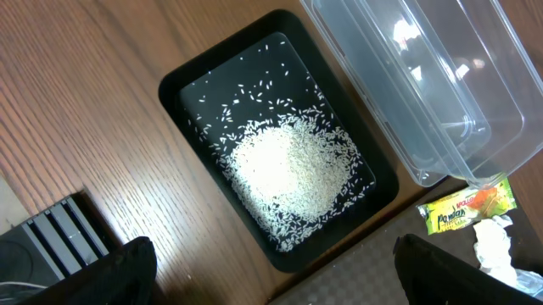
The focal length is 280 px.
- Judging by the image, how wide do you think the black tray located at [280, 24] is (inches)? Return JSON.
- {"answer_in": 7.9}
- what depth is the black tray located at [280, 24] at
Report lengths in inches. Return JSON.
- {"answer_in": 13.7}
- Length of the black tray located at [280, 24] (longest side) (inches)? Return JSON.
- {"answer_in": 11.3}
